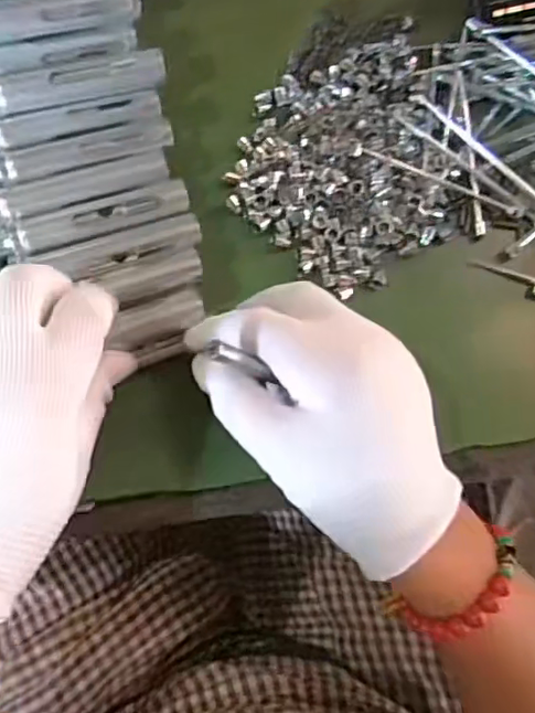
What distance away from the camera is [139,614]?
416 millimetres

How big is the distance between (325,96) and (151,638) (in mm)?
348

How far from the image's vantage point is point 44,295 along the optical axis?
0.238 m

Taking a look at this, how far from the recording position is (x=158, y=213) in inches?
11.97

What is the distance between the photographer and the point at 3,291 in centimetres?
23.2

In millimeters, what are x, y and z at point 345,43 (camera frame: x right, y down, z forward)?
(43, -179, 357)

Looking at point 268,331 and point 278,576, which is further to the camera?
point 278,576

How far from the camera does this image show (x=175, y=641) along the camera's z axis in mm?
419

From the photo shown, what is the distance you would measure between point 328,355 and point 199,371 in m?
0.060

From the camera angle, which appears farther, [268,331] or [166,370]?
[166,370]

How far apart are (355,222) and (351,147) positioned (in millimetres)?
41

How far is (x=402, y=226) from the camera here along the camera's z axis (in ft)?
1.099

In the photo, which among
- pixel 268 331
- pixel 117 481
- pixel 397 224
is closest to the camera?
pixel 268 331

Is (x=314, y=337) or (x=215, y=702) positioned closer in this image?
(x=314, y=337)

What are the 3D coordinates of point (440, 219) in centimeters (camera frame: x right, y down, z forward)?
(8.8, -7.3, 33.7)

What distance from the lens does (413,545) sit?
255mm

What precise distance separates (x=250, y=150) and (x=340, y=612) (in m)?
0.297

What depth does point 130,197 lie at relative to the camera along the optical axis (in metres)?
0.303

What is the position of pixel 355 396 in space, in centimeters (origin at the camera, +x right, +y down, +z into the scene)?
(3.3, 1.4, 25.3)

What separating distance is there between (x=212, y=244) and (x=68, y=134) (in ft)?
0.305

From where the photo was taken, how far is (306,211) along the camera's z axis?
0.332 m

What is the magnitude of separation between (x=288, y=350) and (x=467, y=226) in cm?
14.3

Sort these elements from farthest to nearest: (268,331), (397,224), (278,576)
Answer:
(278,576), (397,224), (268,331)
